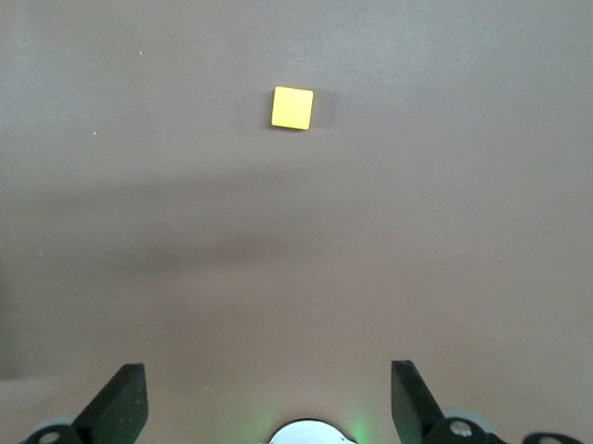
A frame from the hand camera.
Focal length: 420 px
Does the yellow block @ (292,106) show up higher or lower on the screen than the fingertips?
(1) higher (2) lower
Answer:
(1)
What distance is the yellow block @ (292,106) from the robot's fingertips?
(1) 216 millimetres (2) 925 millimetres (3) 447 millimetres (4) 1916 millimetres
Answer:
(3)
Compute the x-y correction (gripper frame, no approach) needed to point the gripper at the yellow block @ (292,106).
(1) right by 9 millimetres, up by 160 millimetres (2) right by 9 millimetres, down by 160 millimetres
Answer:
(1)
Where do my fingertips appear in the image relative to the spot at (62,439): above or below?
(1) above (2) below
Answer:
(1)
